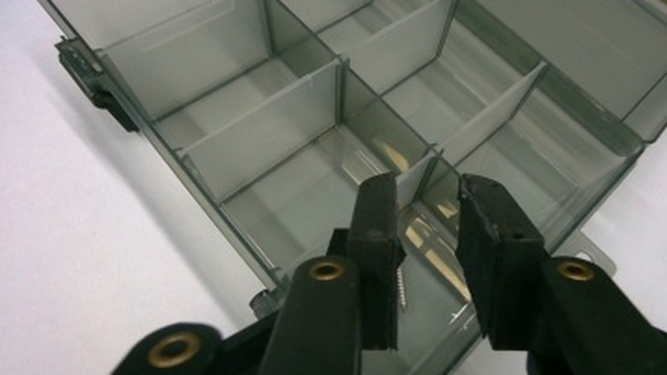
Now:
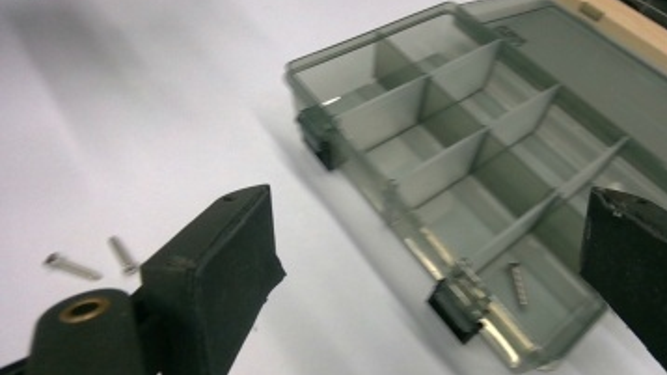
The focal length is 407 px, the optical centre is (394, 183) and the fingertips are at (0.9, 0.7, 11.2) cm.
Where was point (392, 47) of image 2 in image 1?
out of view
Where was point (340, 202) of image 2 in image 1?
[149, 175]
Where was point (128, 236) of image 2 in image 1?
out of view
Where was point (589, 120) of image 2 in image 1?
[499, 39]
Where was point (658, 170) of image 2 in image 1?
[585, 108]
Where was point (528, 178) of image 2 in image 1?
[403, 130]
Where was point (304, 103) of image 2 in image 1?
[62, 34]
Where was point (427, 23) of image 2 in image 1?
out of view
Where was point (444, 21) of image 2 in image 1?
out of view
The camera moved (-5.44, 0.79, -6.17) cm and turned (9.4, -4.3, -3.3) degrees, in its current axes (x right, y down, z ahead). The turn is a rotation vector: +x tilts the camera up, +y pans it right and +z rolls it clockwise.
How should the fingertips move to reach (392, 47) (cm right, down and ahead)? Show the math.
Same point in image 1: out of view, so can't triangulate
Depth ≈ 24.6 cm
Right of the camera = (x - centre x) × depth / focal length = (392 - 394) × 24.6 / 407 = -0.1 cm
Down from the camera = (y - centre y) × depth / focal length = (47 - 183) × 24.6 / 407 = -8.2 cm
From the fingertips = (right, down, depth) - fingertips = (-0.1, -8.2, 24.6) - (0.9, 0.7, 11.2) = (-1.0, -8.9, 13.4) cm
Would the fingertips close on that exact spot? no
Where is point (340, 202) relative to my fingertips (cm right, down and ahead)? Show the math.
Same point in image 1: (149, 175)
Lens distortion: small
Without the rotation = (149, 175) rotated by (-9.4, 4.3, 3.3) degrees = (186, 228)
Shift in x = 186 - 340 = -154 px
Pixels from centre = 186 - 394 = -208 px
Depth = (focal length × move right - pixels from centre × move ahead) / shift = (407 × (-5.44) - (-208) × (-6.17)) / (-154) = (-2214.08 - 1283.36) / (-154) = -3497.44 / (-154) = 22.7 cm
Right of the camera = (x - centre x) × depth / focal length = (340 - 394) × 22.7 / 407 = -3.0 cm
Down from the camera = (y - centre y) × depth / focal length = (202 - 183) × 22.7 / 407 = 1.1 cm
From the fingertips = (right, down, depth) - fingertips = (-3.0, 1.1, 22.7) - (0.9, 0.7, 11.2) = (-3.9, 0.4, 11.5) cm
Would the fingertips close on that exact spot? no
